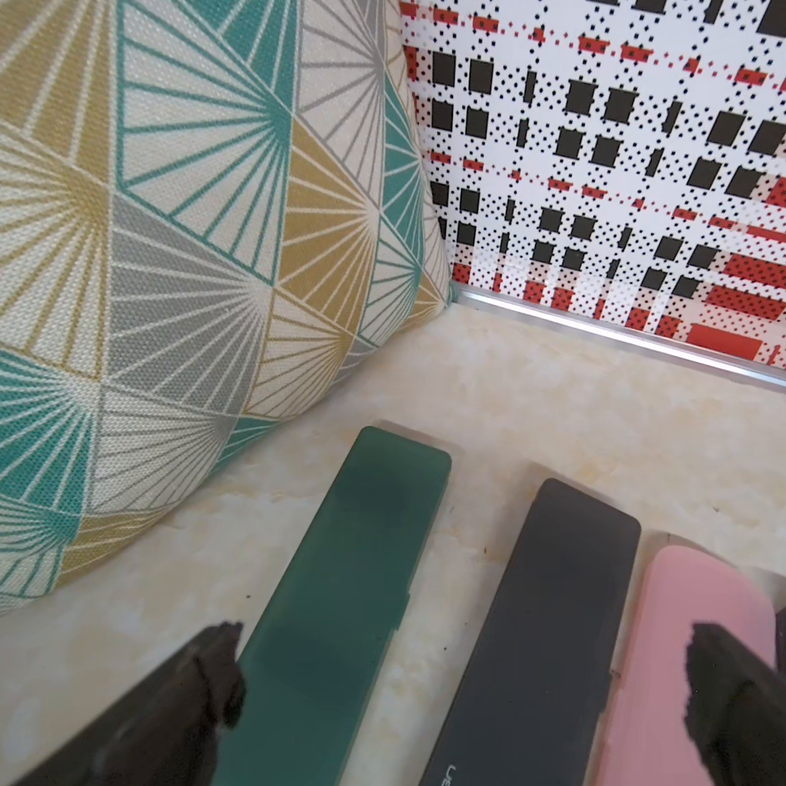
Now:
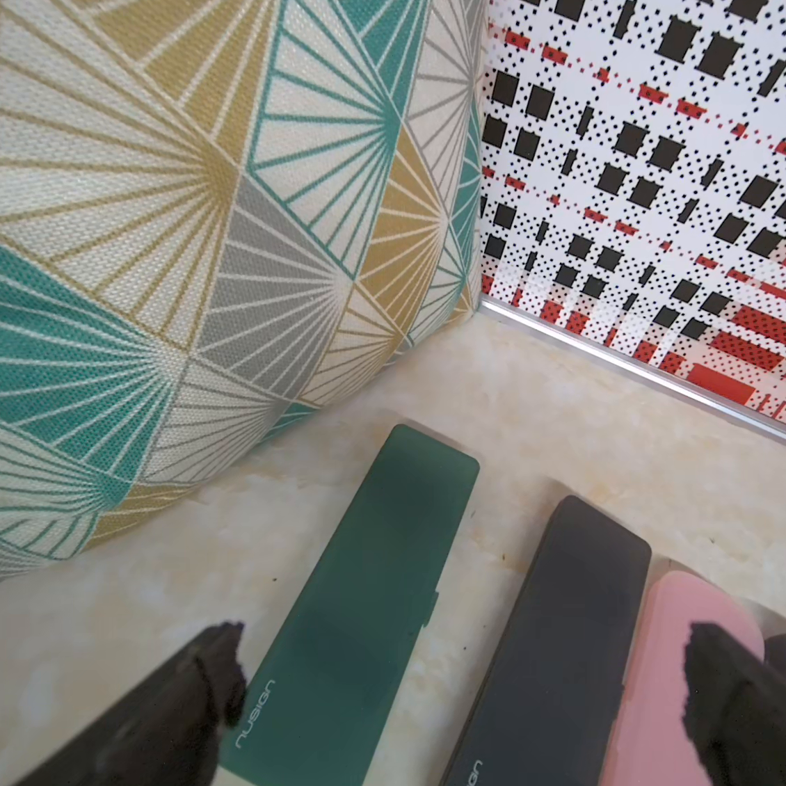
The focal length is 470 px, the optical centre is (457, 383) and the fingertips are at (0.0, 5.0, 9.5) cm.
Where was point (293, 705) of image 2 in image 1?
[265, 722]
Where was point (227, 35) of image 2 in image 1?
[62, 53]
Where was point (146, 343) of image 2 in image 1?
[51, 377]
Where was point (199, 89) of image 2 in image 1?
[45, 113]
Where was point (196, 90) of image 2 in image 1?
[41, 115]
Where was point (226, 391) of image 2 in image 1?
[155, 414]
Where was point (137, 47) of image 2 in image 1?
out of view
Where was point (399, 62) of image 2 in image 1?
[275, 54]
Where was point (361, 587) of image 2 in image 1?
[329, 596]
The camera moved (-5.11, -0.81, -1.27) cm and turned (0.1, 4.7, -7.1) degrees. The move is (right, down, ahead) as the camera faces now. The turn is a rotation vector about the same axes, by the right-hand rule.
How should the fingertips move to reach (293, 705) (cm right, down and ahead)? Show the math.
In image 1: (265, 722)
Lens distortion: small
With the camera's turn undone = (265, 722) rotated by (-0.1, -4.7, 7.1) degrees = (175, 708)
Parallax in x = 175 - 293 = -118 px
Pixels from centre = 175 - 457 = -282 px
Depth = (focal length × move right - pixels from centre × move ahead) / parallax = (470 × (-5.11) - (-282) × (-1.27)) / (-118) = (-2401.7 - 358.14) / (-118) = -2759.84 / (-118) = 23.4 cm
Right of the camera ≈ -8.2 cm
Down from the camera ≈ 15.0 cm
Offset = (right, down, depth) - fingertips = (-8.2, 15.0, 23.4) - (0.0, 5.0, 9.5) = (-8.2, 10.0, 13.9) cm
Is that point where the fingertips would close? no
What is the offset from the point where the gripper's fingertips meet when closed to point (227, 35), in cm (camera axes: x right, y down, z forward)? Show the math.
In image 1: (62, 53)
Lens distortion: small
With the camera's turn undone = (62, 53) rotated by (-0.1, -4.7, 7.1) degrees = (41, -22)
Parallax in x = 41 - 227 = -186 px
Pixels from centre = 41 - 457 = -416 px
Depth = (focal length × move right - pixels from centre × move ahead) / parallax = (470 × (-5.11) - (-416) × (-1.27)) / (-186) = (-2401.7 - 528.32) / (-186) = -2930.02 / (-186) = 15.8 cm
Right of the camera ≈ -7.8 cm
Down from the camera ≈ -11.0 cm
Offset = (right, down, depth) - fingertips = (-7.8, -11.0, 15.8) - (0.0, 5.0, 9.5) = (-7.8, -16.0, 6.3) cm
Is that point where the fingertips would close? no
